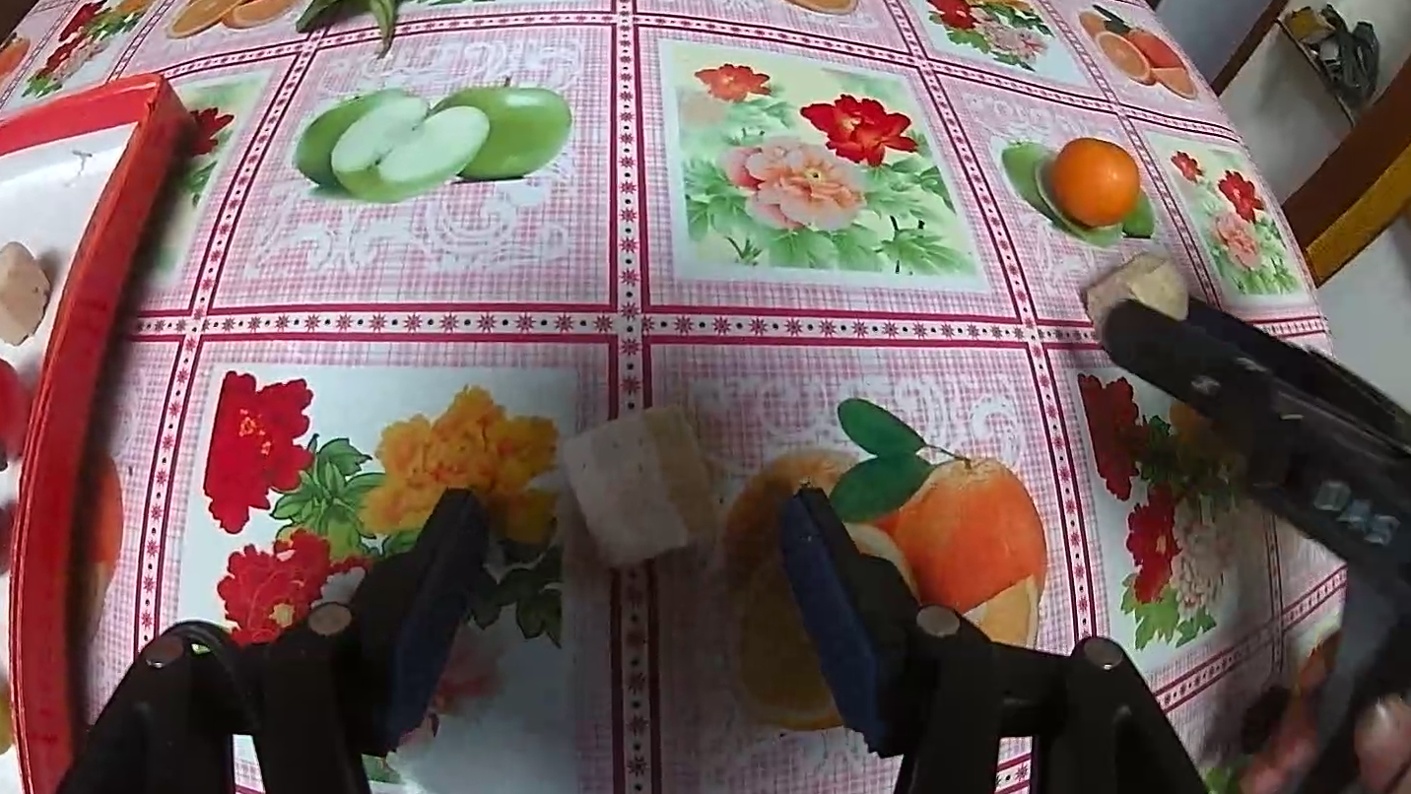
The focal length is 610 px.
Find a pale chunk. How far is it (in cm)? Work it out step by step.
Position in the image: (640, 475)
Edges: (618, 419), (665, 551)
Size in pixels = sqrt((665 - 618)^2 + (551 - 419)^2) = 140 px
True size ≈ 2.5 cm
Depth = focal length * true size / size in pixels = 610 * 2.5 / 140 = 10.9 cm
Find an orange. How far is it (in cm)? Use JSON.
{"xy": [1095, 181], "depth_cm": 15.6}
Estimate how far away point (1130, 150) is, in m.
0.197
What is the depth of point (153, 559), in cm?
10.9
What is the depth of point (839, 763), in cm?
10.3
